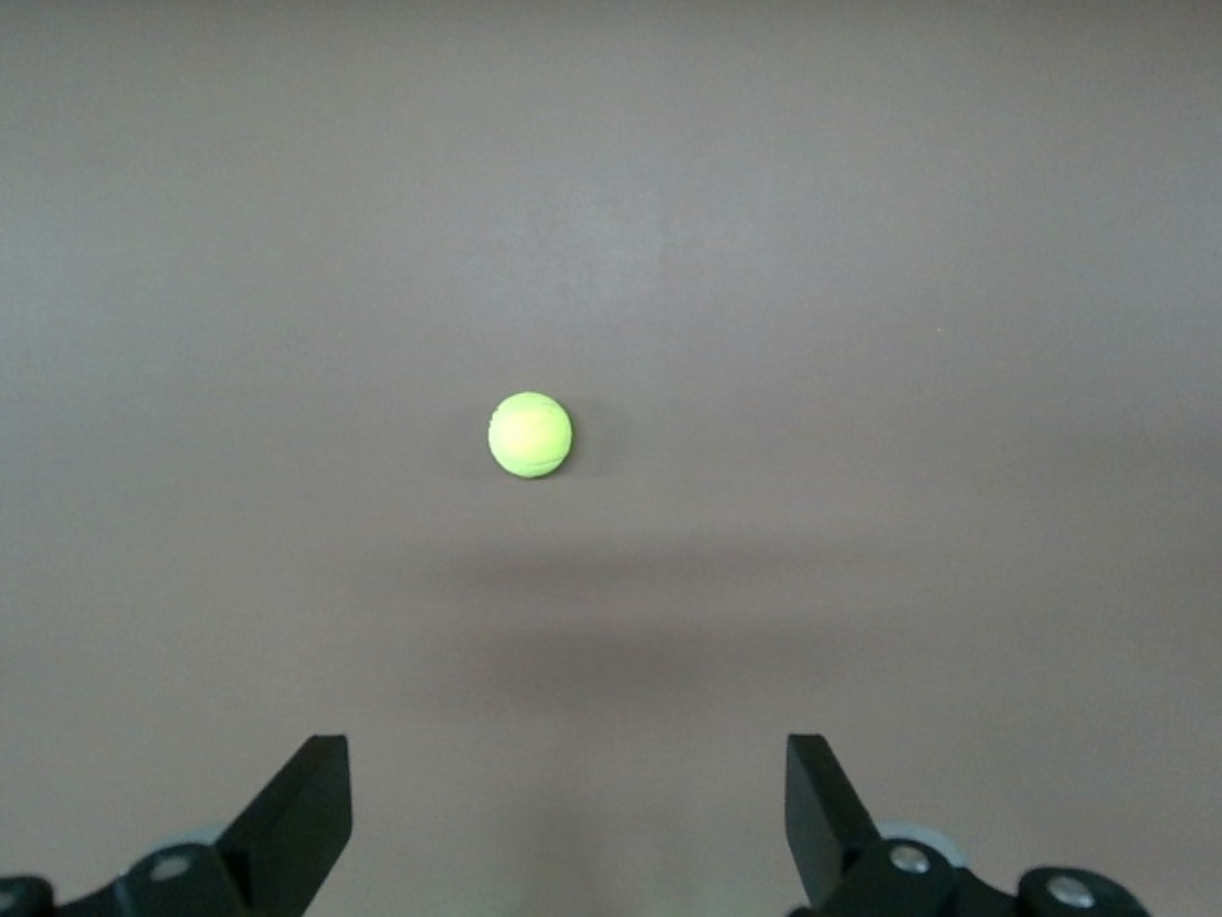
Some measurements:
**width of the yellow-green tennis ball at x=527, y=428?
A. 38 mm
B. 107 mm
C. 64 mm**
C

